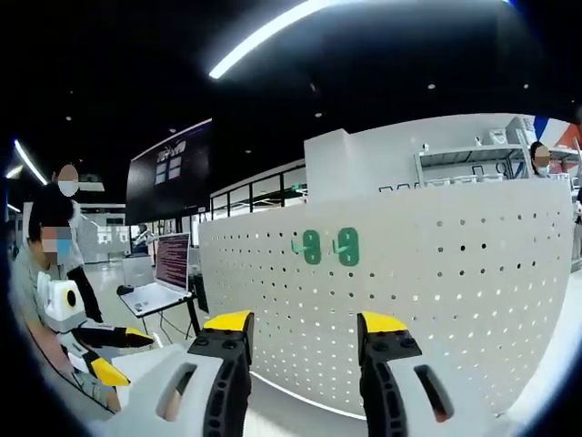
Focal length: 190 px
Prompt: Is the spot at <167, 294> farther from the camera than the laptop at pixel <162, 278>, or is it the other way around?
Response: the laptop at pixel <162, 278>

Prompt: How much distance separates the camera from the spot at <266, 268>, in millimeters?
Response: around 296 millimeters

Prompt: camera to the spot at <376, 176> distance pls
In millimeters, please.
Response: around 2523 millimeters

